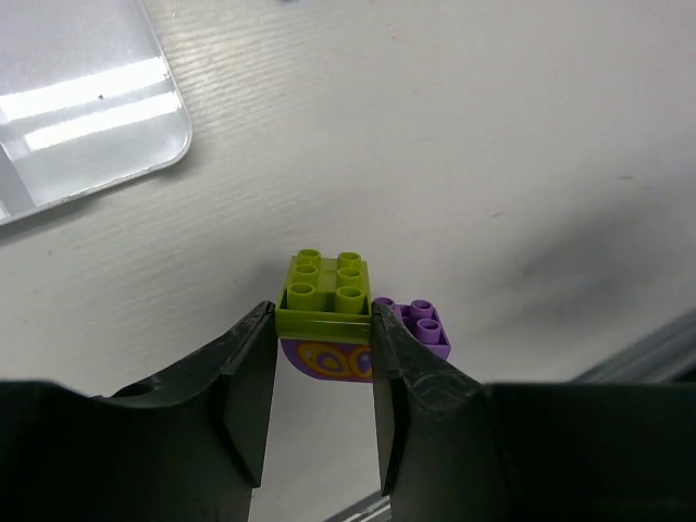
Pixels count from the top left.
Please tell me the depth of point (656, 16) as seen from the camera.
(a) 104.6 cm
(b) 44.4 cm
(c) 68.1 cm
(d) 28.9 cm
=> d
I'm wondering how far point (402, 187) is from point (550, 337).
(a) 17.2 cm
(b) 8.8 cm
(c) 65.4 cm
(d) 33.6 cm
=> a
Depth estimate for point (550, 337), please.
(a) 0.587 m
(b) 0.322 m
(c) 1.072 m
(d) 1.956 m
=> b
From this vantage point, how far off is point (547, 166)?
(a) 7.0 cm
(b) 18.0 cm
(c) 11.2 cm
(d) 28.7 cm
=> d
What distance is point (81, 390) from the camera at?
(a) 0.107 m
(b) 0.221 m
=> b
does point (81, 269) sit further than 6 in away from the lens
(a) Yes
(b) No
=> a
